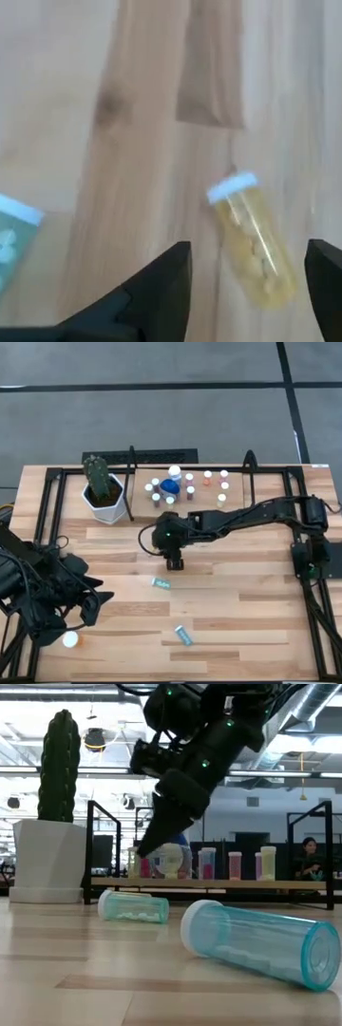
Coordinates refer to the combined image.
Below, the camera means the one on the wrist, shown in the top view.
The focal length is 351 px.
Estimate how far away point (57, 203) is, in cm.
17.8
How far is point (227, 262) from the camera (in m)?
0.181
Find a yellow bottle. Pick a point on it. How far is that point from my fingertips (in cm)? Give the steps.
Where the fingertips would meet: pixel (248, 255), depth ≈ 10.9 cm
Yellow bottle: pixel (251, 247), depth ≈ 18.5 cm
Ahead = object depth - fingertip depth = 18.5 - 10.9 = 7.6 cm
Right of the fingertips ≈ 0.9 cm
Down from the fingertips ≈ 0.9 cm
Total distance = √(ahead² + right² + down²) = √(7.6² + 0.9² + 0.9²) = 7.7 cm
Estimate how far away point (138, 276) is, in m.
0.078
